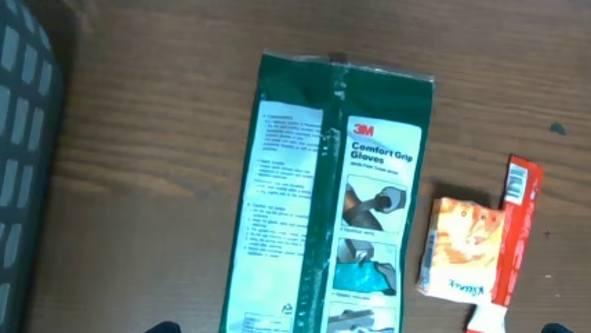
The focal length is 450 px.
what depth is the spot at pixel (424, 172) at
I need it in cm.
35.7
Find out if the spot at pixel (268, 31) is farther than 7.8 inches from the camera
yes
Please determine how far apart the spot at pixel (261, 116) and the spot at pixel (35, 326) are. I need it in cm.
21.8
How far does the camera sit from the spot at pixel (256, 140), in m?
0.349
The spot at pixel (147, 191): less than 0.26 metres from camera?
no
